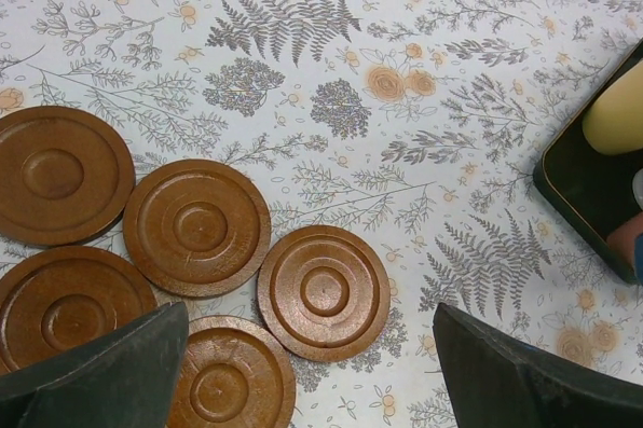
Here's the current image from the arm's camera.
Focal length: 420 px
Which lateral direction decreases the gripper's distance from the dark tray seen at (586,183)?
Right.
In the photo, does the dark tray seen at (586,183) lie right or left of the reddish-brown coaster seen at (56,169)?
Right.
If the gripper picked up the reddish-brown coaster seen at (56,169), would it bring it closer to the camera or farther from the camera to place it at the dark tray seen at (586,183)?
Farther.
